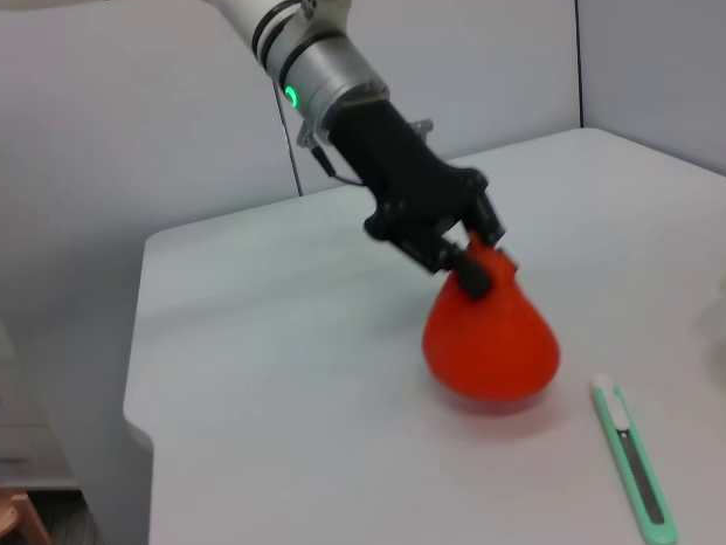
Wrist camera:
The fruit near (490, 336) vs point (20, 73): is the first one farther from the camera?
No
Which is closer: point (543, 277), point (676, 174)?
The closer one is point (543, 277).
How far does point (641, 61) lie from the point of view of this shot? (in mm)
Estimated at 803 mm.
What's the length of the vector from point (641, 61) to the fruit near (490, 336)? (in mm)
My estimate is 535 mm.
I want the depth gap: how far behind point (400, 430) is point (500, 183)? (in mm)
Point (500, 183) is 364 mm farther back.
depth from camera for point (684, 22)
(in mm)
About 720 mm from the camera.
